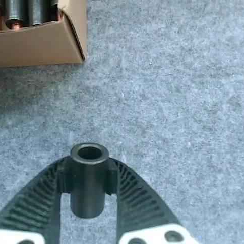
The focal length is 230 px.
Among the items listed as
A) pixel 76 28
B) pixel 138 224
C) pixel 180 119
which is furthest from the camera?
pixel 180 119

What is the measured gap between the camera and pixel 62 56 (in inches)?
6.91

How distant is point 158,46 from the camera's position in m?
0.191

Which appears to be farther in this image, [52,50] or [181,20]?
[181,20]

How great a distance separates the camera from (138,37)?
7.63 inches

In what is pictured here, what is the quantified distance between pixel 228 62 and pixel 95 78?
10.7 cm

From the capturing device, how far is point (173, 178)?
17.1 cm

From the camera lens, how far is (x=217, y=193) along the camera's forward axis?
16.7 cm

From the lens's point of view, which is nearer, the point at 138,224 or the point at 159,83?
the point at 138,224

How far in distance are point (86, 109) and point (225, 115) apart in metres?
0.108

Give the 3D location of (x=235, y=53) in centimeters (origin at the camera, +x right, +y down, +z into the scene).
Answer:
(9.1, -5.5, 18.6)

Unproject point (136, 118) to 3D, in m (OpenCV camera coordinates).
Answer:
(0.011, -0.003, 0.181)

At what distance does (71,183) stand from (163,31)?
0.146 meters

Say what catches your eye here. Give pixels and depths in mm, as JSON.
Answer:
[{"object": "black sleeve", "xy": [87, 185], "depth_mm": 111}]

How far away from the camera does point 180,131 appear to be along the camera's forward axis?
177mm

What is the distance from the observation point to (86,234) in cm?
16.7

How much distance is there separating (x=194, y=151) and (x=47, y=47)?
0.130m

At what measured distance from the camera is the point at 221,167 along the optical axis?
17.0 cm
